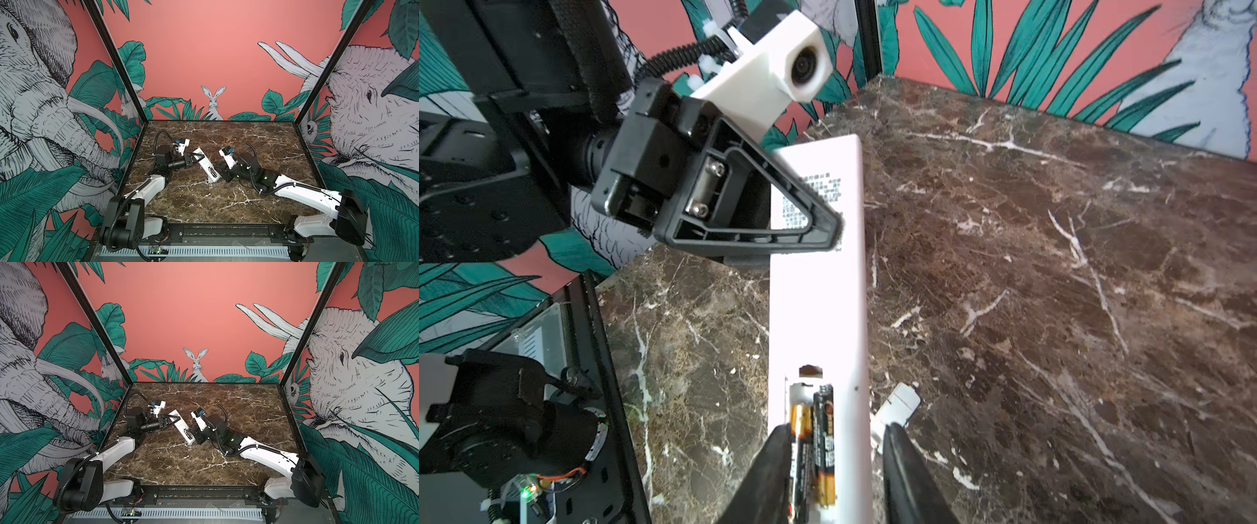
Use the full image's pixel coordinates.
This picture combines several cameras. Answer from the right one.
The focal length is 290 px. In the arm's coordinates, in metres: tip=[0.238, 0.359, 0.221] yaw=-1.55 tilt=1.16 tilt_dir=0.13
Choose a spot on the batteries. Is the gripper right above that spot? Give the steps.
Batteries: pixel (824, 431)
Going straight down, the gripper lands at: (854, 459)
Gap right in the picture ≈ -0.013 m
Gap up in the picture ≈ 0.010 m
Picture right, in the arm's axes = (cos(yaw), sin(yaw)) = (cos(-1.55), sin(-1.55)) = (0.021, -1.000)
Picture up, in the arm's axes = (-sin(yaw), cos(yaw)) = (1.000, 0.021)
Move = gap right * picture right + gap up * picture up = -0.013 * (0.021, -1.000) + 0.010 * (1.000, 0.021) = (0.010, 0.013) m
Target = tip + move = (0.238, 0.359) + (0.010, 0.013) = (0.248, 0.372) m
Length of the move = sqrt(0.010^2 + 0.013^2) = 0.016 m
Lined up (within 0.02 m)? 0.016 < 0.02, so yes
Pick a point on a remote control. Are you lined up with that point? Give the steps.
Remote control: pixel (817, 308)
Going straight down, the gripper lands at: (854, 459)
Gap right in the picture ≈ -0.010 m
Gap up in the picture ≈ 0.055 m
Picture right, in the arm's axes = (cos(yaw), sin(yaw)) = (cos(-1.55), sin(-1.55)) = (0.021, -1.000)
Picture up, in the arm's axes = (-sin(yaw), cos(yaw)) = (1.000, 0.021)
Move = gap right * picture right + gap up * picture up = -0.010 * (0.021, -1.000) + 0.055 * (1.000, 0.021) = (0.055, 0.011) m
Target = tip + move = (0.238, 0.359) + (0.055, 0.011) = (0.293, 0.370) m
Length of the move = sqrt(0.055^2 + 0.011^2) = 0.056 m
Lined up (within 0.02 m)? 0.056 >= 0.02, so no
